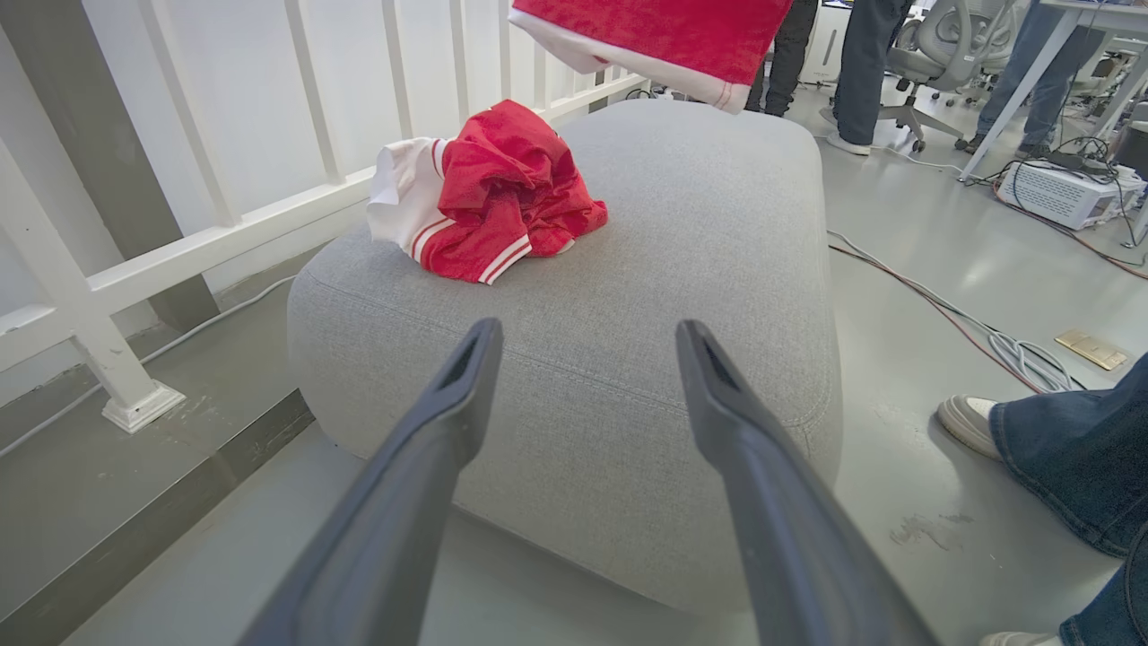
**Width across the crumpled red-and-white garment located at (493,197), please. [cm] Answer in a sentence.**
The crumpled red-and-white garment located at (493,197) measures 11.2 centimeters across.

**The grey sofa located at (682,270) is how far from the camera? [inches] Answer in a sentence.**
In this image, the depth of the grey sofa located at (682,270) is roughly 16.2 inches.

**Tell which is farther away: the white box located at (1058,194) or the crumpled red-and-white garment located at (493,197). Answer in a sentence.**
Between the white box located at (1058,194) and the crumpled red-and-white garment located at (493,197), the object deeper in the scene is the white box.

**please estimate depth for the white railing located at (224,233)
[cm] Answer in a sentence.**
In camera coordinates, the white railing located at (224,233) has a depth of 60.8 centimeters.

